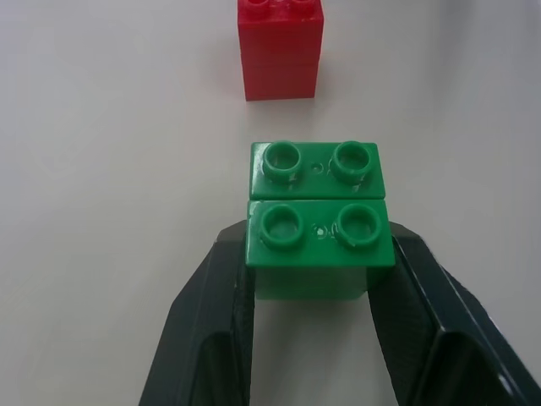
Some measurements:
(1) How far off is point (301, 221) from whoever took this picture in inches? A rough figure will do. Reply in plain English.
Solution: Roughly 3 in.
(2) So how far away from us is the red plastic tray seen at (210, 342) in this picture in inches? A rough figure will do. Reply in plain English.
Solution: I can't find the red plastic tray in this picture.
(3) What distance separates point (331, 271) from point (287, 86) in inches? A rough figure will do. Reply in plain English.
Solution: approx 4 in
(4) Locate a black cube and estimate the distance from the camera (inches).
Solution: I don't see the black cube anywhere in the frame.
